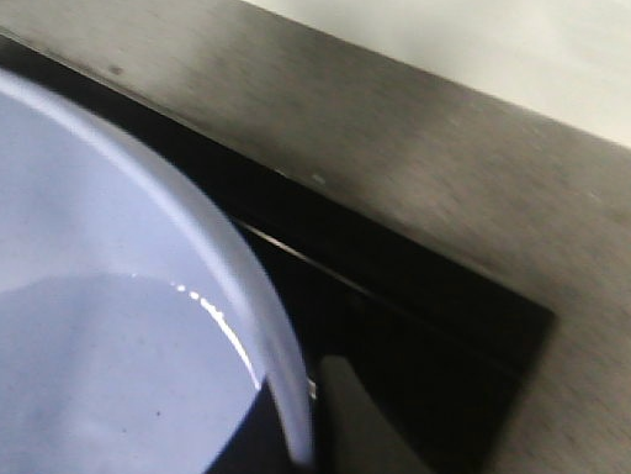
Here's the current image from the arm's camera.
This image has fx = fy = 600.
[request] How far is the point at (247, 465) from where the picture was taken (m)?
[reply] 0.078 metres
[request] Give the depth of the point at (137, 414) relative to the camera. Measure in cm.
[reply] 14.8 centimetres
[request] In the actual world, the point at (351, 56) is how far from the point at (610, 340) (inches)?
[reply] 9.3 inches
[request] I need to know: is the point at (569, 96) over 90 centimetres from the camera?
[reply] no
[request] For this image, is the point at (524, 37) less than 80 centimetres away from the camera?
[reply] yes
